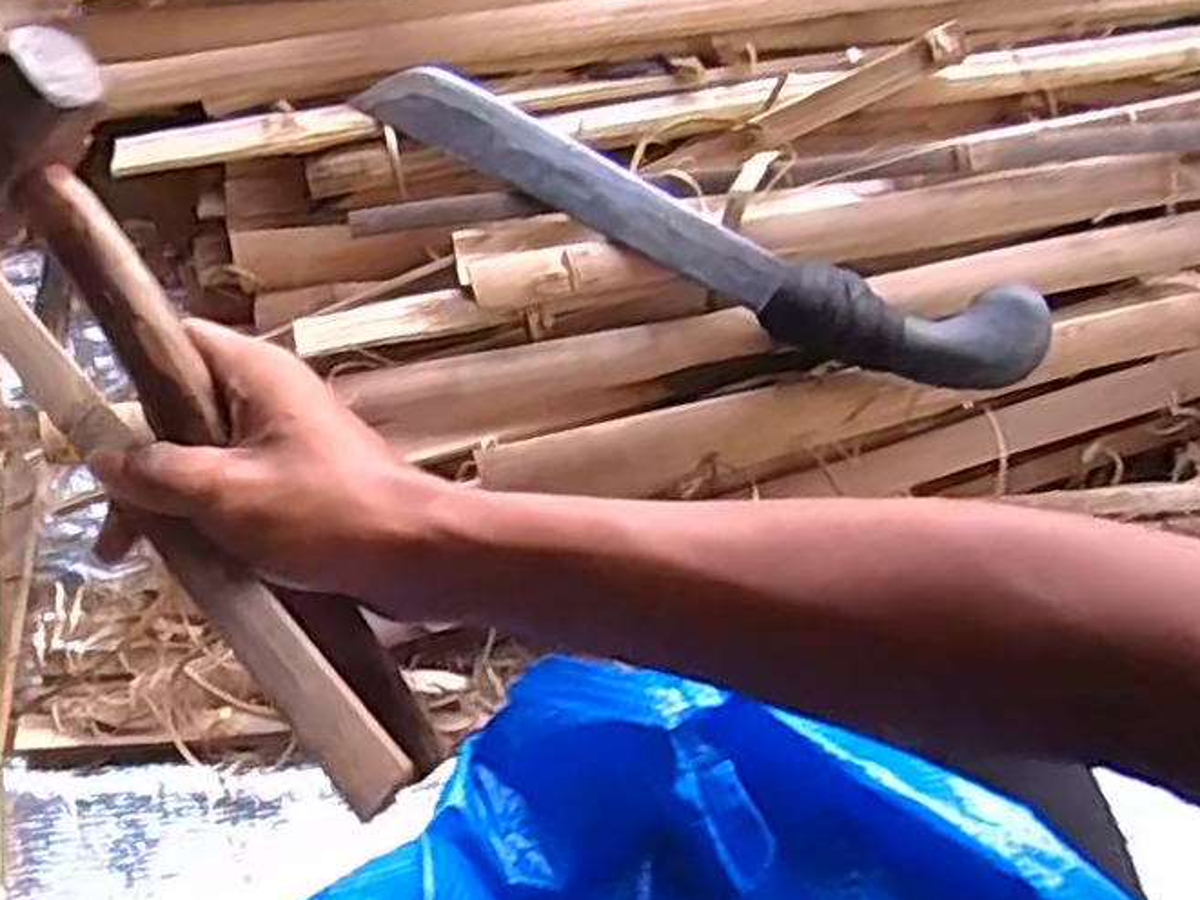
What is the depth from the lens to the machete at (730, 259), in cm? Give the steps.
Opposite edges: (355, 105), (1043, 361)
Real size across the line of sight: about 39.6 cm
Size in the image = sqrt((1043 - 355)^2 + (361 - 105)^2) = 734 px
Focal length: about 1130 px
Depth = focal length * real size / size in the image = 1130 * 39.6 / 734 = 61.0 cm
